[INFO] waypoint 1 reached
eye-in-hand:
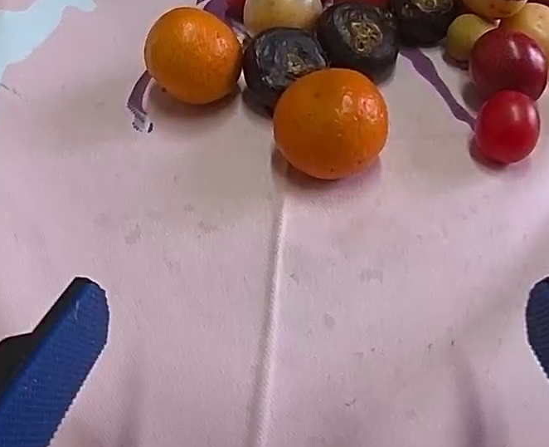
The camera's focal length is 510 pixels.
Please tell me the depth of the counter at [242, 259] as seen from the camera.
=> 194 mm.
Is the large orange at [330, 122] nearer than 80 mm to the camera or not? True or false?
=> False.
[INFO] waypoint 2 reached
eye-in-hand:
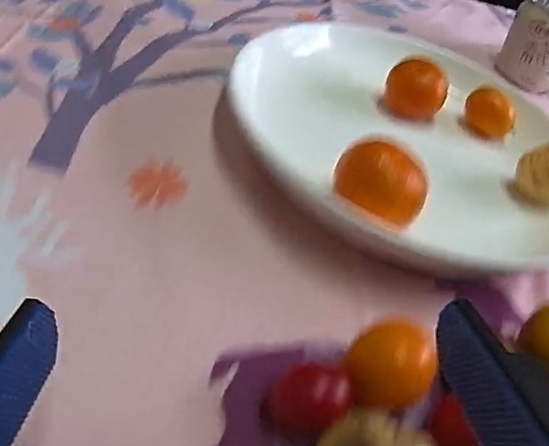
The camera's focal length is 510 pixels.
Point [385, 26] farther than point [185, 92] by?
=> 165 mm.
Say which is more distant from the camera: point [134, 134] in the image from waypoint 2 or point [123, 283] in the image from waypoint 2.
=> Point [134, 134] in the image from waypoint 2.
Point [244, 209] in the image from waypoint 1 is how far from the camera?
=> 207 mm.
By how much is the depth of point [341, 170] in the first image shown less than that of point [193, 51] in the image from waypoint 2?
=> 166 mm.
